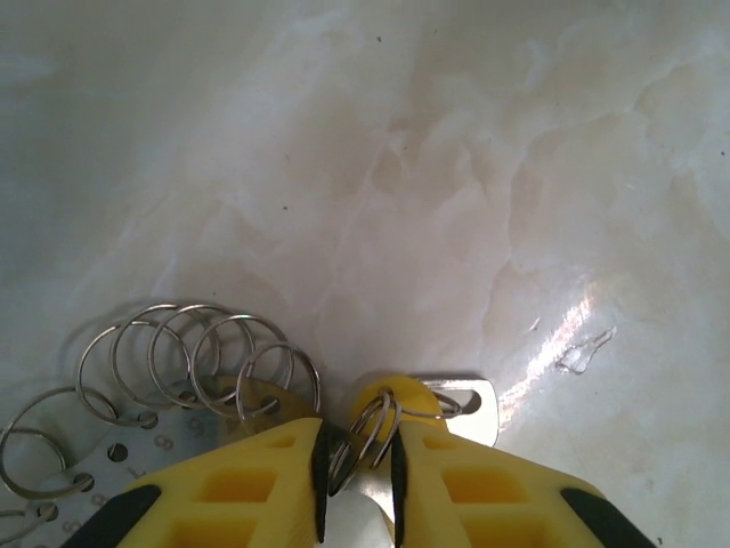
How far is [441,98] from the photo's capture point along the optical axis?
0.108m

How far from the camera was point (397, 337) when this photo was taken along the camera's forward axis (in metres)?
0.109

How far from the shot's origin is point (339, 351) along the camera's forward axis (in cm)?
10.7

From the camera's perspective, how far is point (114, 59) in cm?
10.0

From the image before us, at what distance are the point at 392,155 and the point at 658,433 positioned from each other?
0.100 meters

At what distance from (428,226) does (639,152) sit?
59 millimetres

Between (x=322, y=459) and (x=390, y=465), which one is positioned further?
(x=390, y=465)

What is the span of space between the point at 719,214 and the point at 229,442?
5.35 inches

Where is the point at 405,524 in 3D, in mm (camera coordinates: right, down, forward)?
(8, 42, 75)

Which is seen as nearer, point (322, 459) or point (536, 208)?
point (322, 459)

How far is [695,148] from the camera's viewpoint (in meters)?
0.115

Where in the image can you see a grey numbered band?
(115, 454)

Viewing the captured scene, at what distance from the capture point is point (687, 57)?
0.374 feet

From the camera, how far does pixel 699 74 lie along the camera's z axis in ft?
0.376

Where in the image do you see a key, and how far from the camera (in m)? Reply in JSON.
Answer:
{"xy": [406, 402], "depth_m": 0.103}

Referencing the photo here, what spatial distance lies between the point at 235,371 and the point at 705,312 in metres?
0.121

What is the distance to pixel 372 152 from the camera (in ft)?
0.350

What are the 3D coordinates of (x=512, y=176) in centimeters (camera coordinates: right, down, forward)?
(3.8, -2.5, 11.0)
